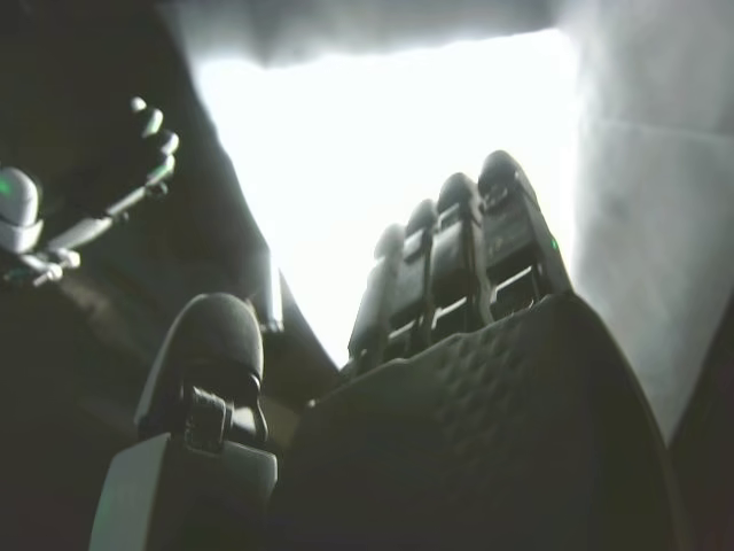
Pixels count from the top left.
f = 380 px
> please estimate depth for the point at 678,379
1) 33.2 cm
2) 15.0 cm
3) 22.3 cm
1
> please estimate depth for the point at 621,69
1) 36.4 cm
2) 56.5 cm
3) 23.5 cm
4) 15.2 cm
3
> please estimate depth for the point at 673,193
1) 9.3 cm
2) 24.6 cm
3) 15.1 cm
2
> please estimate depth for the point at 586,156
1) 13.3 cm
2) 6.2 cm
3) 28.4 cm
3
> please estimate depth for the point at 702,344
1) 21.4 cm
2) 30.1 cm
2
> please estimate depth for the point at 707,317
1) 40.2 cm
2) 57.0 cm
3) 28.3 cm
3
